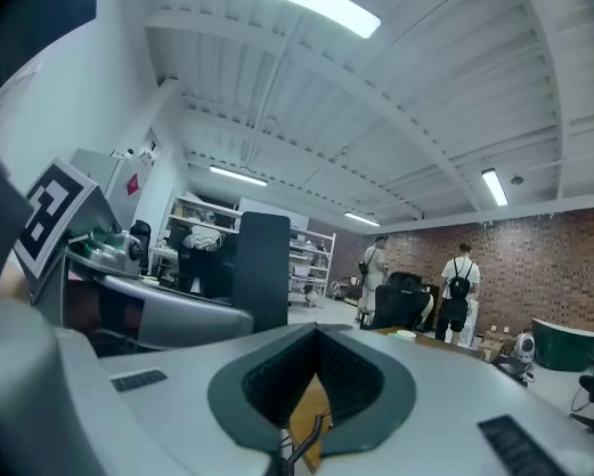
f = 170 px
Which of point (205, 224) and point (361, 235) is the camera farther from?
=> point (361, 235)
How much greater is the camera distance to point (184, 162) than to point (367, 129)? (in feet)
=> 5.3 feet
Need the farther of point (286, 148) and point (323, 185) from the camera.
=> point (323, 185)
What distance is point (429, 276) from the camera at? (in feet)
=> 10.3 feet
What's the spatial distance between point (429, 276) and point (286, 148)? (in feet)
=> 12.8 feet
